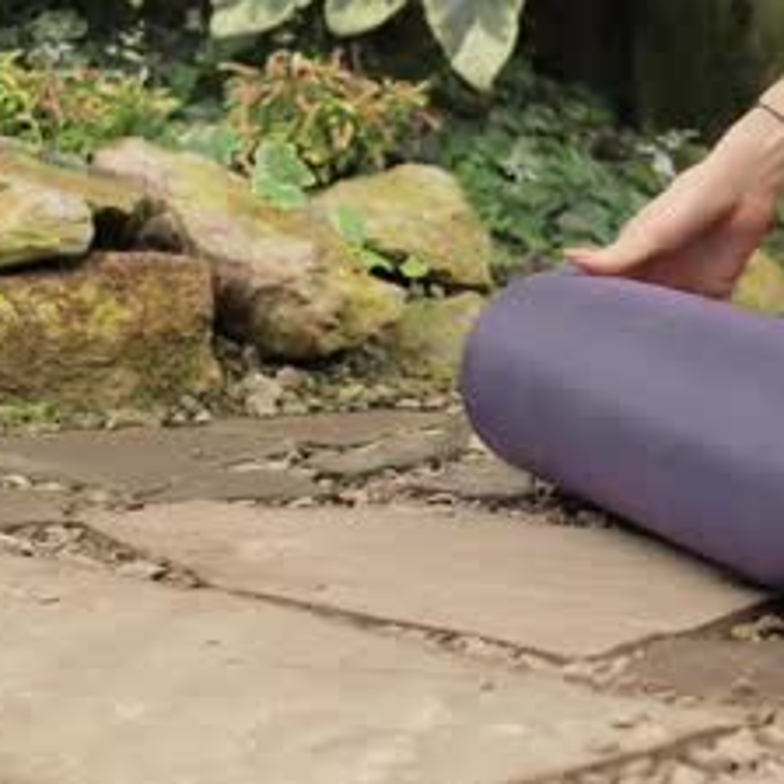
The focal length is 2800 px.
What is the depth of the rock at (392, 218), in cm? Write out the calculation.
Edge pixels: (330, 185), (489, 286)
Actual size ≈ 25.2 cm
Size in pixels = sqrt((489 - 330)^2 + (286 - 185)^2) = 188 px
Distance from the camera = focal length * actual size / size in pixels = 2800 * 25.2 / 188 = 375.3 cm
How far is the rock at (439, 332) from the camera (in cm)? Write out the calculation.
Edge pixels: (466, 291), (428, 382)
Actual size ≈ 12.5 cm
Size in pixels = sqrt((466 - 428)^2 + (382 - 291)^2) = 99 px
Distance from the camera = focal length * actual size / size in pixels = 2800 * 12.5 / 99 = 353.5 cm
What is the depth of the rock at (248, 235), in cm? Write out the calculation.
Edge pixels: (125, 140), (358, 347)
Actual size ≈ 37.9 cm
Size in pixels = sqrt((358 - 125)^2 + (347 - 140)^2) = 312 px
Distance from the camera = focal length * actual size / size in pixels = 2800 * 37.9 / 312 = 340.1 cm
